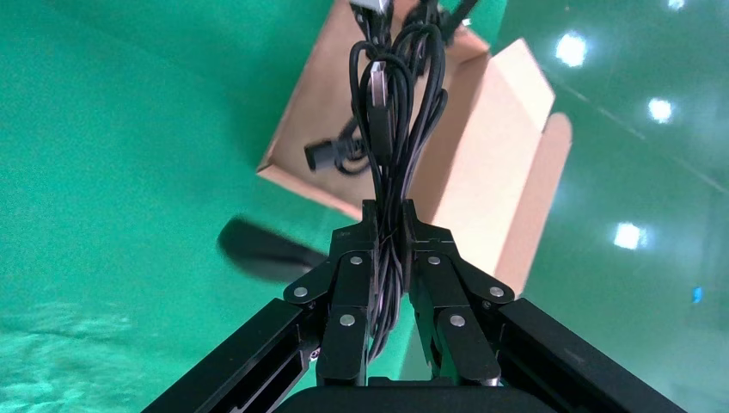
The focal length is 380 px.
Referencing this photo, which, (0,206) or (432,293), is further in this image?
(0,206)

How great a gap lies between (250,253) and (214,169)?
0.09 m

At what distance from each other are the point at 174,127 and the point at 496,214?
15.00 inches

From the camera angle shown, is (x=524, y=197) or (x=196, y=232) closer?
(x=196, y=232)

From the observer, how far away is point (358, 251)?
0.394 feet

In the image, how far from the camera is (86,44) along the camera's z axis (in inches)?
12.29

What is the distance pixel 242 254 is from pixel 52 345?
168mm

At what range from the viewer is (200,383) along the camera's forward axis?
0.07 m

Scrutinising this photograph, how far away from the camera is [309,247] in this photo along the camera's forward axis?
1.325 feet

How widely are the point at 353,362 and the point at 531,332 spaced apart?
0.04 metres

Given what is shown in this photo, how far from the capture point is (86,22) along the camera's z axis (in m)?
0.31

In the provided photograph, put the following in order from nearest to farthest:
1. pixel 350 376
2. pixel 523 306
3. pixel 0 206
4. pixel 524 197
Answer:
pixel 350 376 → pixel 523 306 → pixel 0 206 → pixel 524 197

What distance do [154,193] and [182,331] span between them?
0.13 meters

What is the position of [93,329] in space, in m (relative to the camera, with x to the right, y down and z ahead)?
(-0.238, 0.104, 0.322)

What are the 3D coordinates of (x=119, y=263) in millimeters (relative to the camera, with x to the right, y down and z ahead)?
(-219, 47, 329)

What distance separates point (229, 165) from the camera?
365 mm

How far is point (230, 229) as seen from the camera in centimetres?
36.8

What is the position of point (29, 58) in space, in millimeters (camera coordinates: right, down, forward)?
(-269, -121, 297)

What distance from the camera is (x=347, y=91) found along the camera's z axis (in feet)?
1.35

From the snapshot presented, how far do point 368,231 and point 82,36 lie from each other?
33.4 cm

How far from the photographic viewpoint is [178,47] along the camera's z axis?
342 millimetres

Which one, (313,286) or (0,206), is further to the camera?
(0,206)

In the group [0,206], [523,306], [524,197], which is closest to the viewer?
[523,306]
